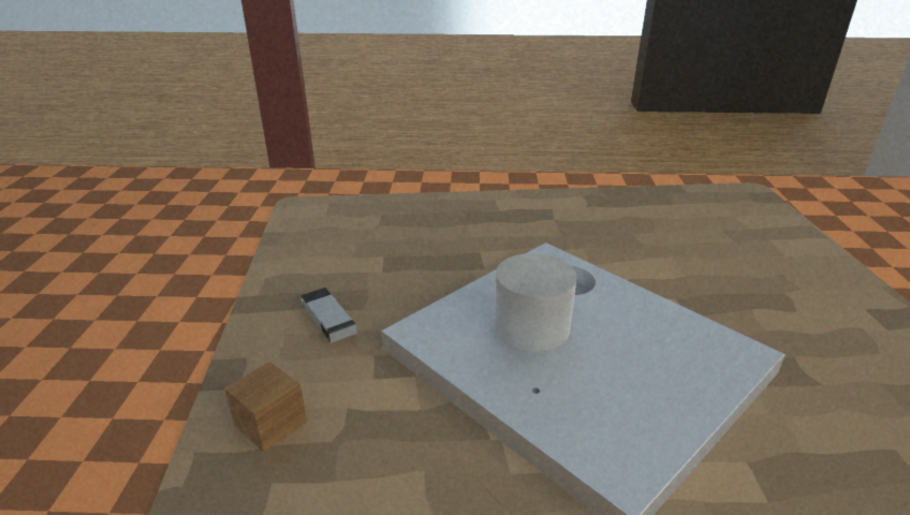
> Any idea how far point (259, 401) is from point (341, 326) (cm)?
9.0
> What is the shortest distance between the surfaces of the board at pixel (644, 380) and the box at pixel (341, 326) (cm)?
2.3
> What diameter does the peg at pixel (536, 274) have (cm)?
4.7
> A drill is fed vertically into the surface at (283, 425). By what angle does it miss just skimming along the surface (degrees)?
0
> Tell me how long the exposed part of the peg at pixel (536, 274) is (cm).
3.9
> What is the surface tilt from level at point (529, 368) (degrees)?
0
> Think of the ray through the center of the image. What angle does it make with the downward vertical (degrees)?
59
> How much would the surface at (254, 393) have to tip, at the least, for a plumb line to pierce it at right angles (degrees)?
0
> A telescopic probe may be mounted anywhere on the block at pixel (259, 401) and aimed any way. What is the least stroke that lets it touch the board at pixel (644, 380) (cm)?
6.7
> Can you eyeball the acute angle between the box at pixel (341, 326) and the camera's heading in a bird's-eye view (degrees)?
33
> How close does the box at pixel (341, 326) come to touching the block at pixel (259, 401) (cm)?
5.2
